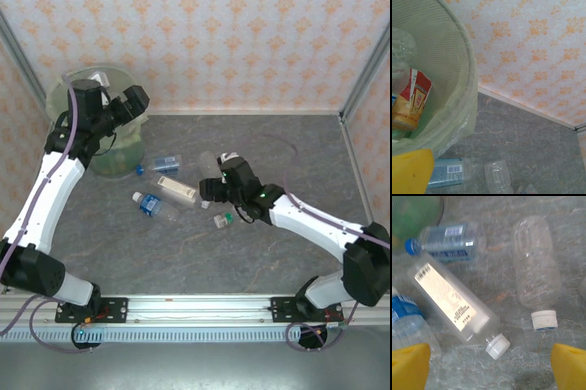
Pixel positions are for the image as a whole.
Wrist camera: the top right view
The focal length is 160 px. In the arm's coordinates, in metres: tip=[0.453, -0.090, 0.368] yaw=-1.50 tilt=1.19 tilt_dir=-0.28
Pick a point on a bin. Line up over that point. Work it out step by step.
Bin: at (449, 80)
Going straight down, the gripper lands at: (399, 192)
Gap right in the image ≈ -0.015 m (measured parallel to the ground, though from here the point appears right of the landing spot)
Gap up in the image ≈ 0.137 m
Image right, in the arm's axes = (cos(yaw), sin(yaw)) = (cos(-1.50), sin(-1.50)) = (0.071, -0.997)
Image up, in the arm's axes = (-sin(yaw), cos(yaw)) = (0.997, 0.071)
Move = gap right × image right + gap up × image up = -0.015 × (0.071, -0.997) + 0.137 × (0.997, 0.071) = (0.136, 0.025) m
Target = tip + move = (0.453, -0.090) + (0.136, 0.025) = (0.589, -0.065) m
Length of the move = √(0.136² + 0.025²) = 0.138 m
Already lined up (within 0.02 m)? 0.138 ≥ 0.02, so no
